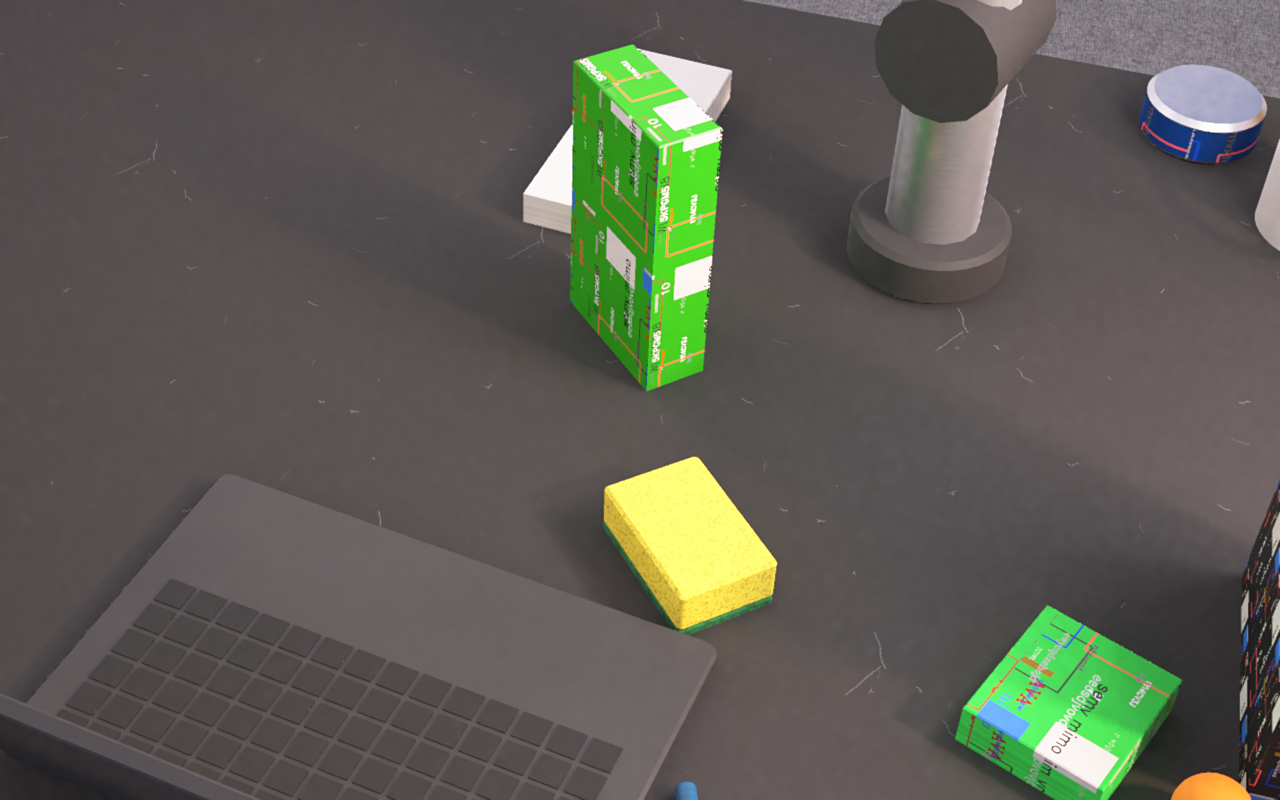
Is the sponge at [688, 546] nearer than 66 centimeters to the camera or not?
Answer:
no
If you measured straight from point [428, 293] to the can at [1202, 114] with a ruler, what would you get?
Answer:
approximately 56.5 centimeters
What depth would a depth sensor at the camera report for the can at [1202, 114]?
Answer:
approximately 128.9 centimeters
